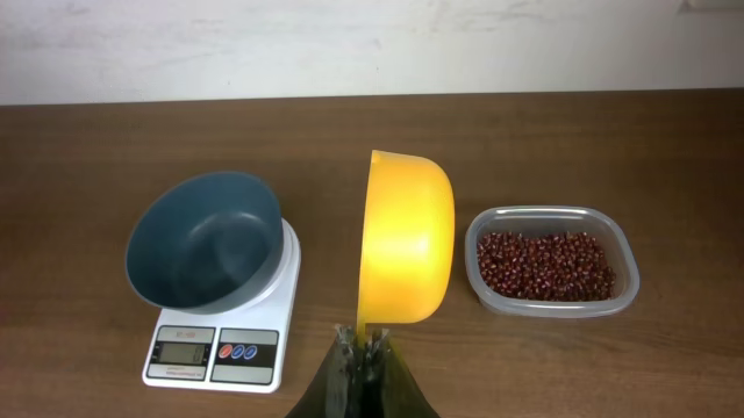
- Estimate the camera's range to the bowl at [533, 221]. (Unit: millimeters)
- about 421 millimeters
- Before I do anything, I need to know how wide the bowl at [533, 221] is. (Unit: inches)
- about 6.5 inches
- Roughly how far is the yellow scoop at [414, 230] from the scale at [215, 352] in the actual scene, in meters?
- about 0.396 meters
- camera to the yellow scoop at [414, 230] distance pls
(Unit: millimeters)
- about 91 millimeters
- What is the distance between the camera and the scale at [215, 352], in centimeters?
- about 41.0 centimeters
